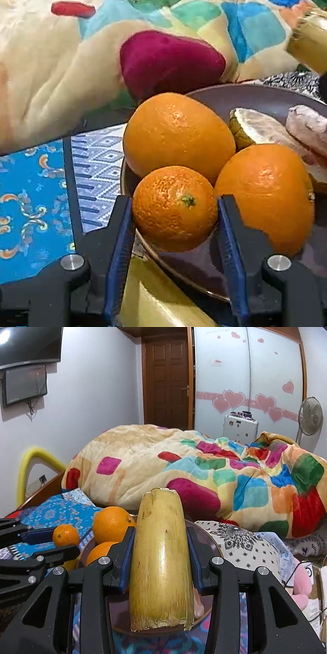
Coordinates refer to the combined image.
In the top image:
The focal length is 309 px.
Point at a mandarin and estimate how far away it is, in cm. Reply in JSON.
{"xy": [175, 208], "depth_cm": 10.2}
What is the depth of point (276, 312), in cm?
6.1
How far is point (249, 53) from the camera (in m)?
0.499
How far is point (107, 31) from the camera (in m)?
0.396
